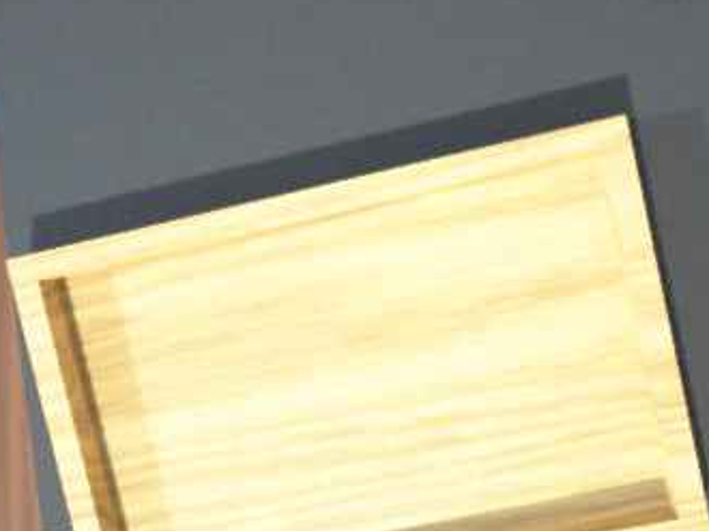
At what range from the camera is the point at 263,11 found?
9.44 inches

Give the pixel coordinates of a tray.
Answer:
(366, 390)

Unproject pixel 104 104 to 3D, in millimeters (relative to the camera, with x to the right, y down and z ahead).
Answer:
(-71, -46, 246)

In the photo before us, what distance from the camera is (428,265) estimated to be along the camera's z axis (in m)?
0.23

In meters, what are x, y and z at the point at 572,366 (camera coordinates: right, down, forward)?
(0.060, 0.028, 0.231)

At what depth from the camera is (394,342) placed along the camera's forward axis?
236mm

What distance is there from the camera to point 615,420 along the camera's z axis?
23.0cm

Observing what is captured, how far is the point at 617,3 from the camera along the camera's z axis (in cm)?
22.9

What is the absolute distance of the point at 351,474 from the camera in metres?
0.24

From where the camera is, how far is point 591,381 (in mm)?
230

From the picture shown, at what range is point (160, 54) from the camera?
0.24 m
